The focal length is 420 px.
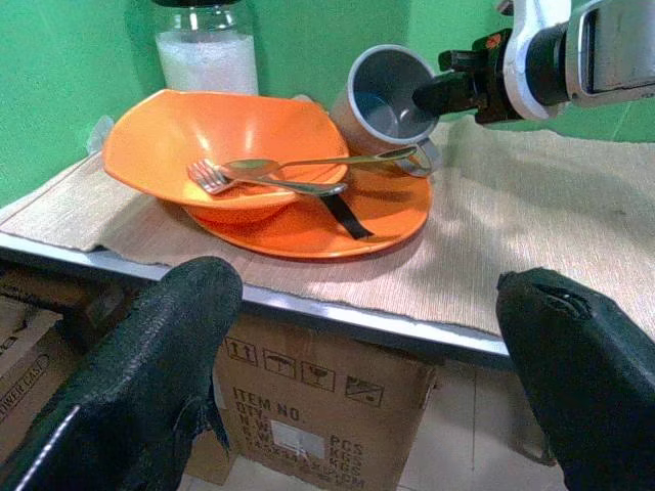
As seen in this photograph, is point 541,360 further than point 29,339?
No

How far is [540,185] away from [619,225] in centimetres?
7.6

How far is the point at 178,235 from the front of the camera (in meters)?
0.33

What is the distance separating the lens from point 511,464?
818 millimetres

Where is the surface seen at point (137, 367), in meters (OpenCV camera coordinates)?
(-0.028, 0.017, 0.059)

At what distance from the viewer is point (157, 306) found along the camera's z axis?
0.230ft

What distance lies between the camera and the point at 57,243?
12.86 inches

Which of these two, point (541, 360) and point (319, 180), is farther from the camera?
point (319, 180)

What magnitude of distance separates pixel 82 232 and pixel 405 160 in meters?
0.27

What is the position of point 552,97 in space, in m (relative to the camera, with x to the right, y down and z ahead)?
(0.134, -0.090, 0.252)

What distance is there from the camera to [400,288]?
11.61 inches

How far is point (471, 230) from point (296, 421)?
0.47 m

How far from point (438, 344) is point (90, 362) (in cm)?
23.2

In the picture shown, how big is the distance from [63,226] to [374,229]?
255mm

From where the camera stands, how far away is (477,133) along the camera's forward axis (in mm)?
484

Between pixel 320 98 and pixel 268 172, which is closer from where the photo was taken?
pixel 268 172

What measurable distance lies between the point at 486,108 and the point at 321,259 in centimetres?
15.7

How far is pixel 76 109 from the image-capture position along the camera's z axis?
0.40 metres

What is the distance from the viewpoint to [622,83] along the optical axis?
21.5 centimetres

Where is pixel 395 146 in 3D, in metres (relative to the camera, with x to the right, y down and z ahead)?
(0.051, -0.080, 0.336)

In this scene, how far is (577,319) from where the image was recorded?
7.1cm

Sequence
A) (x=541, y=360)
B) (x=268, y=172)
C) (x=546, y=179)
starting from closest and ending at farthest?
(x=541, y=360) → (x=268, y=172) → (x=546, y=179)

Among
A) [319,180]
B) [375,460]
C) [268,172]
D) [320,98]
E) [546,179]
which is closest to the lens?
[319,180]
